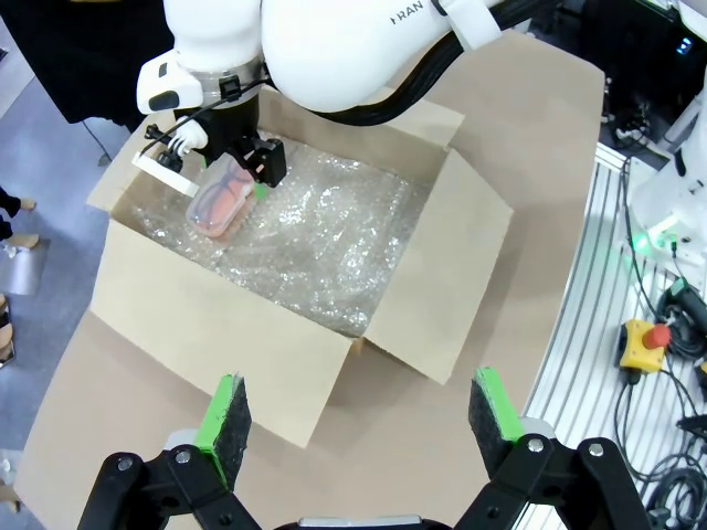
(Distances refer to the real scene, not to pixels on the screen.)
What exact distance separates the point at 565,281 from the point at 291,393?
38.4cm

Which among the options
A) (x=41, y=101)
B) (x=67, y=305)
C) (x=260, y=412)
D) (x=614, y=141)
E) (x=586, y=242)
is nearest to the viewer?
(x=260, y=412)

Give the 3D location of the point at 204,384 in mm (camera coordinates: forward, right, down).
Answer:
(414, -165, 127)

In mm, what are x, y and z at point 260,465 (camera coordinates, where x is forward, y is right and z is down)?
(429, -110, 231)

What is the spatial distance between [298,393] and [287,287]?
143mm

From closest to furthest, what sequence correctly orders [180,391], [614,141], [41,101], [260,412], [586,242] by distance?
[260,412] < [180,391] < [586,242] < [614,141] < [41,101]

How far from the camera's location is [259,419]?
1.319 ft

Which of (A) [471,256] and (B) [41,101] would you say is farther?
(B) [41,101]

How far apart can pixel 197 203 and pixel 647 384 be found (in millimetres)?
813

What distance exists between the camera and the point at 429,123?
0.499 meters

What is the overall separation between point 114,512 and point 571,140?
71.8cm

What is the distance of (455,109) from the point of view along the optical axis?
0.601 meters

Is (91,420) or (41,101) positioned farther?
(41,101)

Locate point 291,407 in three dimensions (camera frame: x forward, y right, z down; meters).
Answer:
(0.394, -0.064, 0.141)

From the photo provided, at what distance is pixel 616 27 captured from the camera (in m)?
1.211

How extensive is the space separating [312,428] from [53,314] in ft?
5.103

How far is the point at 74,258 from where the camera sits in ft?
4.754

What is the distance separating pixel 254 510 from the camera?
0.411m

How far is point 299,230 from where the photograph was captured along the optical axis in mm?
517

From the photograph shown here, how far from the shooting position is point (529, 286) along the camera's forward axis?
1.623ft

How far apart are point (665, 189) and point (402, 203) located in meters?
0.536

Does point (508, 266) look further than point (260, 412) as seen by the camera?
Yes

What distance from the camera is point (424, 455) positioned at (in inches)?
16.89
